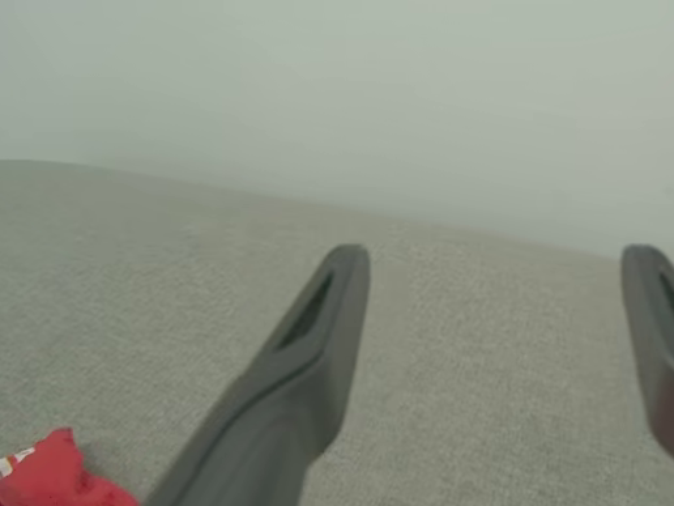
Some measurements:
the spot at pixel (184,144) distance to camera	88.4cm
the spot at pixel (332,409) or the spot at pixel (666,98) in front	the spot at pixel (332,409)
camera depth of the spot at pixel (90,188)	65.6cm
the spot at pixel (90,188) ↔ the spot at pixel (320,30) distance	27.6cm
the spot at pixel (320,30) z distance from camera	69.6cm
